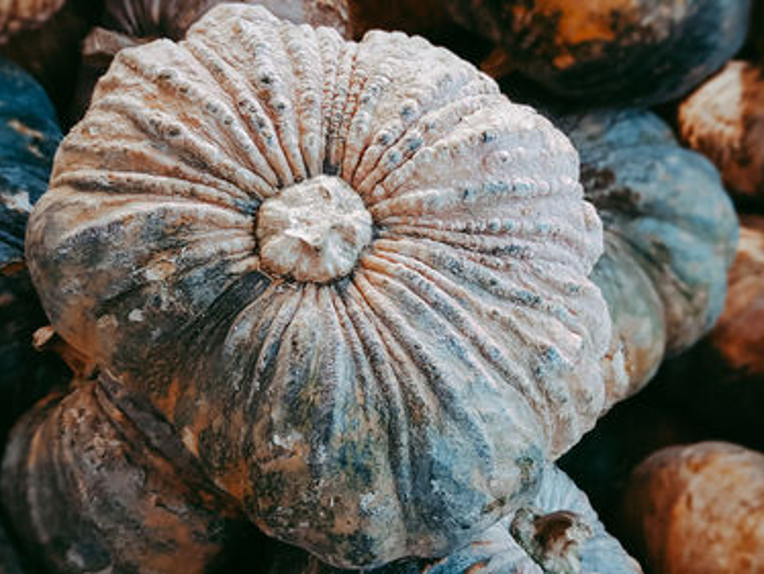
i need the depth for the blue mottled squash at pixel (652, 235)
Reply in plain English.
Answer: I'd estimate 50.7 cm.
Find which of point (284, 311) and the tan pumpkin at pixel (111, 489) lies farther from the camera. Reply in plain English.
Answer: My answer is the tan pumpkin at pixel (111, 489).
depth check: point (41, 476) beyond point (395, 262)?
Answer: Yes.
